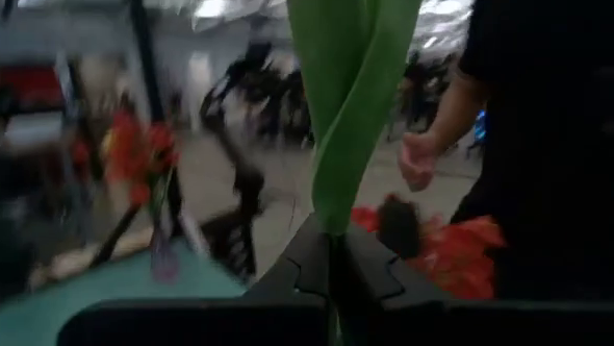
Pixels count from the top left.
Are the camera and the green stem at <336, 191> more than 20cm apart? no
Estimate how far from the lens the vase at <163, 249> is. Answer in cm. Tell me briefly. Roughly 77.4cm.
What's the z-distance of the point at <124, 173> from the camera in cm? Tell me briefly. Roughly 62.7cm.
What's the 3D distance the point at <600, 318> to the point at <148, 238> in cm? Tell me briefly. roughly 104.3cm
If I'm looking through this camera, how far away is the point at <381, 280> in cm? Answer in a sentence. It's about 6.5cm away.
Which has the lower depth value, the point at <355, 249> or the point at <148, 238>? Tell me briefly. Looks like the point at <355, 249>.
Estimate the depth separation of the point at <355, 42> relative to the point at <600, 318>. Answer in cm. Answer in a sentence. The point at <355, 42> is 3.7cm farther back.
